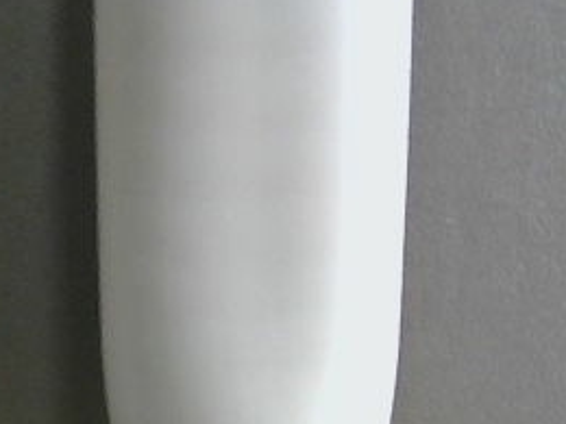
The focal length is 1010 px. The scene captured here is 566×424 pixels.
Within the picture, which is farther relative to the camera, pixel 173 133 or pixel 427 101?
pixel 427 101

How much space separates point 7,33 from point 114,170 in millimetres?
76

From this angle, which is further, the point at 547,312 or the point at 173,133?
the point at 547,312

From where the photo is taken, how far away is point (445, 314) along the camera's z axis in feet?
0.628

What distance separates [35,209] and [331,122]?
0.084 m

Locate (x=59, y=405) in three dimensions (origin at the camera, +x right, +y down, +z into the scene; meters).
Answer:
(-0.041, 0.036, 0.183)

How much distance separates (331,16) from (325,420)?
4.5 centimetres

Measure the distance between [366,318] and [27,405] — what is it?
0.296ft

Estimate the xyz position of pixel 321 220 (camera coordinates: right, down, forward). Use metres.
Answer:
(0.004, 0.001, 0.114)

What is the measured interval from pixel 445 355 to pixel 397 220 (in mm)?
75

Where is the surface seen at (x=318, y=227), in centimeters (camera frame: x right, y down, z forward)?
(0.4, 0.2, 11.4)

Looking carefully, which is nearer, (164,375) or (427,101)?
(164,375)

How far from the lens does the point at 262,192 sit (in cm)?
11.1

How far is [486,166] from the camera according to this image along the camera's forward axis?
19.2cm

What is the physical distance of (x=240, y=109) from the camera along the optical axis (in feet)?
0.366

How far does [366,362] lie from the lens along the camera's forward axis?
0.117 m

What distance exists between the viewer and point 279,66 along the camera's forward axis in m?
0.113

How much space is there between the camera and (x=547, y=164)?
193 millimetres

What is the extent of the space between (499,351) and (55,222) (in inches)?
3.38

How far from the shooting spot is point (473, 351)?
0.631 feet

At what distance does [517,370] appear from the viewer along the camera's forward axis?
7.61 inches
